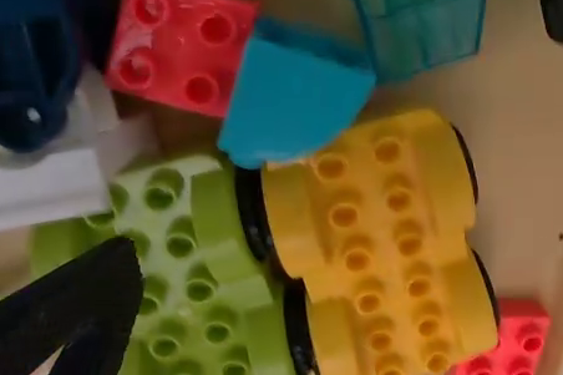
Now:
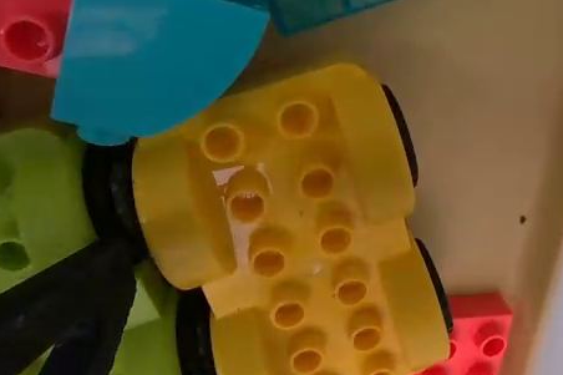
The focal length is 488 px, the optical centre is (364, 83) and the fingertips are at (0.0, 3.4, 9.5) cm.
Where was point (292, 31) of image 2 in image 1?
[385, 81]
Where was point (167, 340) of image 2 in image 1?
[278, 318]
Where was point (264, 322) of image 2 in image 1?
[349, 308]
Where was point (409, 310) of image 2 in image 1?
[463, 307]
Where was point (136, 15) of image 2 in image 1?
[284, 77]
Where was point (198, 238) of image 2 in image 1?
[309, 239]
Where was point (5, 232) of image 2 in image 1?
[175, 229]
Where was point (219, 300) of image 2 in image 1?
[315, 289]
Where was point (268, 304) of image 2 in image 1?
[353, 294]
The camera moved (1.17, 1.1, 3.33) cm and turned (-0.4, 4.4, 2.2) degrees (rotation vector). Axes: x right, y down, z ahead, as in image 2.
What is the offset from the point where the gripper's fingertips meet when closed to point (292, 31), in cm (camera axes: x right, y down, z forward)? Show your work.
Same point in image 1: (385, 81)
Lens distortion: small
Corrected for the turn = (385, 81) rotated by (0.4, -4.4, -2.2) degrees = (347, 78)
Disparity in x = 347 - 292 = 55 px
Pixels from centre = 347 - 364 = -17 px
Depth = (focal length × move right - pixels from centre × move ahead) / disparity = (488 × 1.17 - (-17) × 3.33) / 55 = (570.96 - (-56.61)) / 55 = 627.57 / 55 = 11.4 cm
Right of the camera = (x - centre x) × depth / focal length = (292 - 364) × 11.4 / 488 = -1.7 cm
Down from the camera = (y - centre y) × depth / focal length = (31 - 83) × 11.4 / 488 = -1.2 cm
Offset = (right, down, depth) - fingertips = (-1.7, -1.2, 11.4) - (0.0, 3.4, 9.5) = (-1.7, -4.6, 1.9) cm
If I closed now, would that point be between the fingertips? no
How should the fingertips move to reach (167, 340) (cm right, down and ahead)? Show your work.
Same point in image 1: (278, 318)
Lens distortion: small
Corrected for the turn = (278, 318) rotated by (0.4, -4.4, -2.2) degrees = (248, 321)
Disparity in x = 248 - 167 = 81 px
Pixels from centre = 248 - 364 = -116 px
Depth = (focal length × move right - pixels from centre × move ahead) / disparity = (488 × 1.17 - (-116) × 3.33) / 81 = (570.96 - (-386.28)) / 81 = 957.24 / 81 = 11.8 cm
Right of the camera = (x - centre x) × depth / focal length = (167 - 364) × 11.8 / 488 = -4.8 cm
Down from the camera = (y - centre y) × depth / focal length = (340 - 83) × 11.8 / 488 = 6.2 cm
Offset = (right, down, depth) - fingertips = (-4.8, 6.2, 11.8) - (0.0, 3.4, 9.5) = (-4.8, 2.8, 2.3) cm
If I closed now, would that point be between the fingertips? no
